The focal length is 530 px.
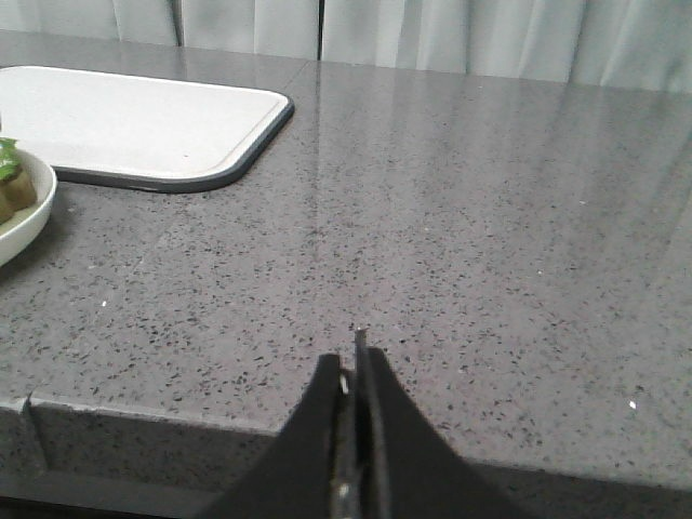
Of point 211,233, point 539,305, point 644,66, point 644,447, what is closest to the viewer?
point 644,447

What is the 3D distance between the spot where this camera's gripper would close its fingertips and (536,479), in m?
0.10

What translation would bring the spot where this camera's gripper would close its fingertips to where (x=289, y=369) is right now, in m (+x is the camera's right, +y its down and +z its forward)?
(-0.024, 0.017, 0.098)

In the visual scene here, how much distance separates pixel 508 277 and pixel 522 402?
92mm

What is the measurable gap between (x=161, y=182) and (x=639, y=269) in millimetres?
290

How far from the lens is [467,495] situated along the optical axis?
0.211 feet

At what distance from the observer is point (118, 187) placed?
0.35 meters

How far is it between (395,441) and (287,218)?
255mm

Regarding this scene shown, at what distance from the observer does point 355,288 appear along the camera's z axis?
0.27m

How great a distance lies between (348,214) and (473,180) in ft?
0.39

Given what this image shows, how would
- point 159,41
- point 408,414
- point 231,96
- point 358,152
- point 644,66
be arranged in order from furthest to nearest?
1. point 159,41
2. point 644,66
3. point 231,96
4. point 358,152
5. point 408,414

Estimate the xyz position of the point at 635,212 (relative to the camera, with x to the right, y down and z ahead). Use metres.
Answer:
(0.201, -0.024, 0.368)

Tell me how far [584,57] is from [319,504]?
2.508 ft

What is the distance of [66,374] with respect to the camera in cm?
20.4

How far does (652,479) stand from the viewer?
0.595 feet

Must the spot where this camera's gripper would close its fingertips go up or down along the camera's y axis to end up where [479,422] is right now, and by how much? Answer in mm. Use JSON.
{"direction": "down", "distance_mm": 33}

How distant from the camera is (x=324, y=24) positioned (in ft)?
2.35

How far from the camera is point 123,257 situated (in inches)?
10.87

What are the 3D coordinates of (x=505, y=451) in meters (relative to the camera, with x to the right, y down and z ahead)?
(0.057, 0.071, 0.187)

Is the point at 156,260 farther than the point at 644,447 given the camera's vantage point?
Yes

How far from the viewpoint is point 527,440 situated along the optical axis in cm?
19.2

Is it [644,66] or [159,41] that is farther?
[159,41]

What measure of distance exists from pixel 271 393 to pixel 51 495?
9.3cm

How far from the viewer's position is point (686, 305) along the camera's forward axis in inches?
10.79

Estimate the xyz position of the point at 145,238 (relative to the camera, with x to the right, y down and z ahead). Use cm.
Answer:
(-10.9, -0.5, 29.5)

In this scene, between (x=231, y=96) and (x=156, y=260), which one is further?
(x=231, y=96)

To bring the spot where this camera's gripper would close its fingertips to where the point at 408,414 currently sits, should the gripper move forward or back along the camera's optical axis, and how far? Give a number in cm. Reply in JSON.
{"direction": "back", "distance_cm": 3.1}
